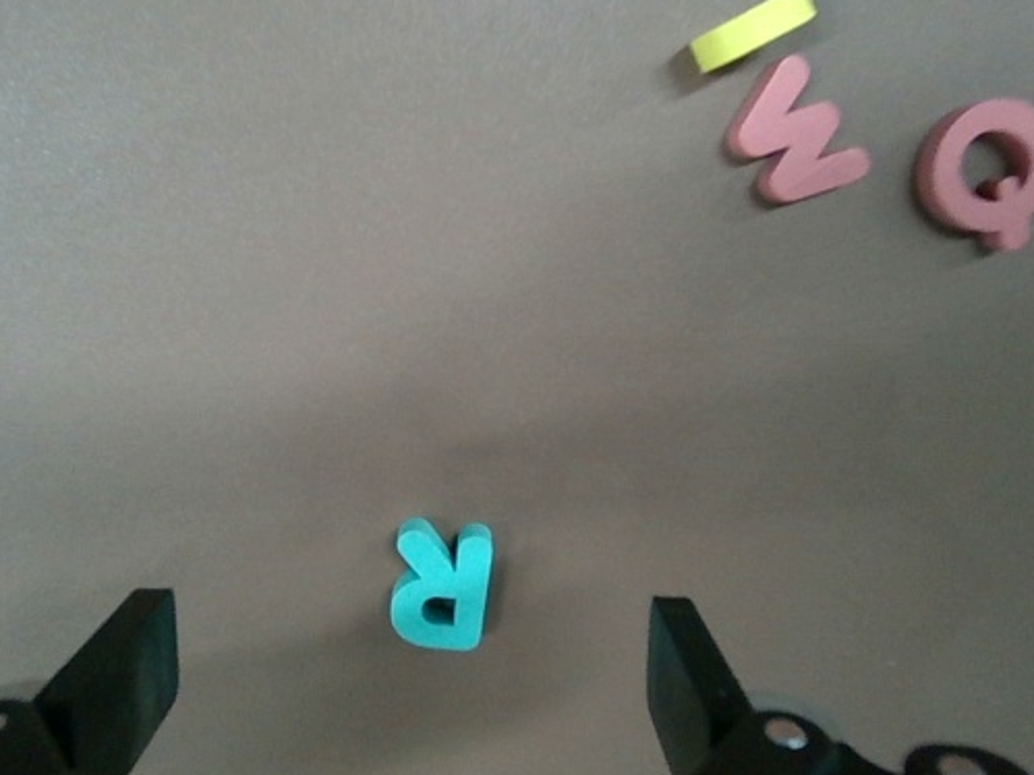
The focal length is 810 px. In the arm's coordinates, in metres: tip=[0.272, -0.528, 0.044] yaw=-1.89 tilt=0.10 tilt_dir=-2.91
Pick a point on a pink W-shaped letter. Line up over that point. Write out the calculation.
Pink W-shaped letter: pixel (769, 127)
Spot straight below the gripper: (415, 537)
Gap right in the image ≈ 0.089 m
Gap up in the image ≈ 0.103 m
Image right, in the arm's axes = (cos(yaw), sin(yaw)) = (cos(-1.89), sin(-1.89)) = (-0.314, -0.949)
Image up, in the arm's axes = (-sin(yaw), cos(yaw)) = (0.949, -0.314)
Move = gap right * image right + gap up * image up = 0.089 * (-0.314, -0.949) + 0.103 * (0.949, -0.314) = (0.070, -0.117) m
New position = tip + move = (0.272, -0.528) + (0.070, -0.117) = (0.342, -0.645) m
Distance to move = sqrt(0.070^2 + (-0.117)^2) = 0.136 m
Lined up before moving (within 0.02 m)? 0.136 >= 0.02, so no
